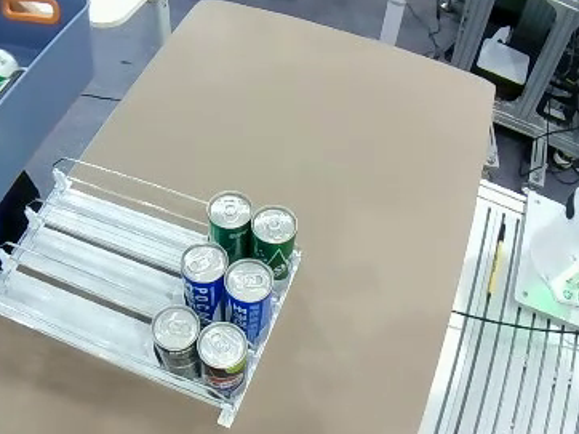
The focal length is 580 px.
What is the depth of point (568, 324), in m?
0.862
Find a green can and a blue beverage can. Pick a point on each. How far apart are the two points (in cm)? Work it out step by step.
Green can: pixel (275, 226), depth ≈ 63.1 cm
Blue beverage can: pixel (250, 277), depth ≈ 60.1 cm
Gap across the image ≈ 6.5 cm
Depth gap = 63.1 - 60.1 = 3.0 cm
Straight-line distance = √(gap across the image² + depth gap²) = √(6.5² + 3.0²) = 7.2 cm
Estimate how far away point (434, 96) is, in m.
0.918
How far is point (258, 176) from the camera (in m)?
0.838
